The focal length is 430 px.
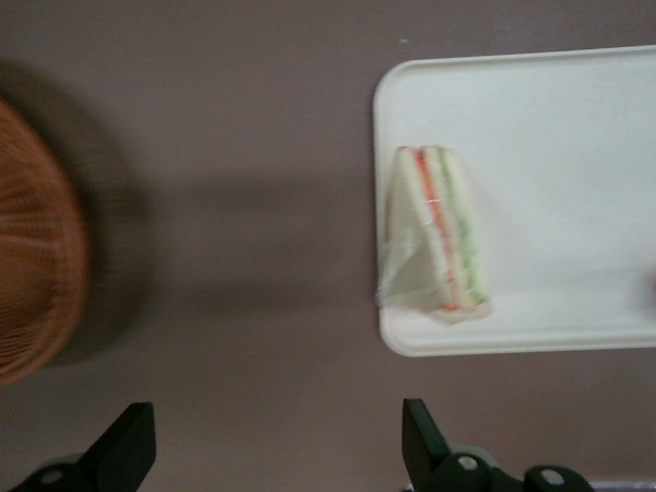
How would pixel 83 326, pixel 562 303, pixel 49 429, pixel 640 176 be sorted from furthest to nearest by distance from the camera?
pixel 49 429 > pixel 83 326 > pixel 562 303 > pixel 640 176

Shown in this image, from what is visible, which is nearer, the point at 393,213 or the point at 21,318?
the point at 393,213

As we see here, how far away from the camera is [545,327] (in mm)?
404

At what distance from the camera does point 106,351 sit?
44.0 cm

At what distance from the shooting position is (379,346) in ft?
1.390

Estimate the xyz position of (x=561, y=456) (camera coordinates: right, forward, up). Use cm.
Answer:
(25.4, 44.6, -22.9)

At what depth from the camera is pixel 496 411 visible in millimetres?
436

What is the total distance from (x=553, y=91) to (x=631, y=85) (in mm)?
62

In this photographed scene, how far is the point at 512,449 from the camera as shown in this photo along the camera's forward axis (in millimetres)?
448

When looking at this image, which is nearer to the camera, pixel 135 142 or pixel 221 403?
pixel 135 142

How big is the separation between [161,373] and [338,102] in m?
0.325

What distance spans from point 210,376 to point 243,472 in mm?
128

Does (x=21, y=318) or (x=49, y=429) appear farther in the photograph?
(x=49, y=429)

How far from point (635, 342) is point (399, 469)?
277mm

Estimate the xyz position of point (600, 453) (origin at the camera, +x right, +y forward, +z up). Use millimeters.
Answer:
(295, 442, -224)

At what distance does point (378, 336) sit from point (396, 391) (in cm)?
6.7

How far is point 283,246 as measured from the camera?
401mm

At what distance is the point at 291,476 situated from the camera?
1.551ft

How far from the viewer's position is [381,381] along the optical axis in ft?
1.425

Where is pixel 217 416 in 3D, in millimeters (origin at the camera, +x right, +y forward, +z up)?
(-120, 456, -184)

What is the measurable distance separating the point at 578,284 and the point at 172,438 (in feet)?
1.485

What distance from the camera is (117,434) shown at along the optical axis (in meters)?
0.120

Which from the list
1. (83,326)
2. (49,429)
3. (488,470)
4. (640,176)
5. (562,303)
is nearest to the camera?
(488,470)
